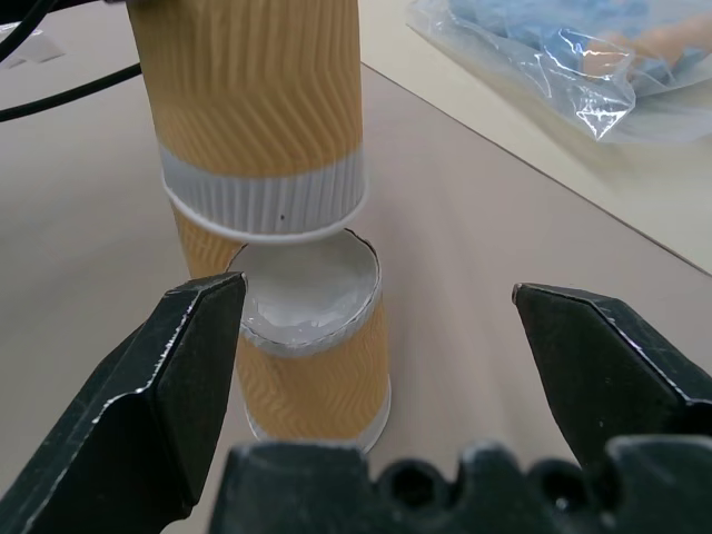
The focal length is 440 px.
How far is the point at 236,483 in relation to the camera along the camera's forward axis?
1.93 inches

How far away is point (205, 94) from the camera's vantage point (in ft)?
0.325

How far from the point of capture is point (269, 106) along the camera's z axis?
10.0cm

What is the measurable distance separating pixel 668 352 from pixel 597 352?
10 mm

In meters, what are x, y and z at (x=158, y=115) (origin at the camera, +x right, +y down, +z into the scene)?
(-0.049, -0.039, 0.112)

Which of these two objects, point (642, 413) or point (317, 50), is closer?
point (642, 413)

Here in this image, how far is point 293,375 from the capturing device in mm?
139

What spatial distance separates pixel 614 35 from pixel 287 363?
42.1 cm

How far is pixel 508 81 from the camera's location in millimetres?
392

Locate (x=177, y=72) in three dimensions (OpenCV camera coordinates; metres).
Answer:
(-0.039, -0.044, 0.099)

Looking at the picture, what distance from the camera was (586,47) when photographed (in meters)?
0.364

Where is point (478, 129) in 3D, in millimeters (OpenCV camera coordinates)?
(103, -110, 350)

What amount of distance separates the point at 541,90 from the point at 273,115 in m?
0.334

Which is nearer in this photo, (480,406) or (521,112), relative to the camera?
(480,406)

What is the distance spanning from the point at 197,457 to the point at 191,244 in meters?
0.088

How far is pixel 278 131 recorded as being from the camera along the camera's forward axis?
10.4 cm

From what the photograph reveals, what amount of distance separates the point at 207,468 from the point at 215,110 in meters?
0.076

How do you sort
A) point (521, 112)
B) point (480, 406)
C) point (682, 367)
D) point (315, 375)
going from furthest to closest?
point (521, 112)
point (480, 406)
point (315, 375)
point (682, 367)

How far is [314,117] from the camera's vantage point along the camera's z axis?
0.106 m

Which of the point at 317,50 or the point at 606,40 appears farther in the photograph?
the point at 606,40

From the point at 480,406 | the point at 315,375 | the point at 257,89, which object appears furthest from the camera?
the point at 480,406

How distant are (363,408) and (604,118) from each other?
11.81 inches

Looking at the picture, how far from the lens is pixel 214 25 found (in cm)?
9.0
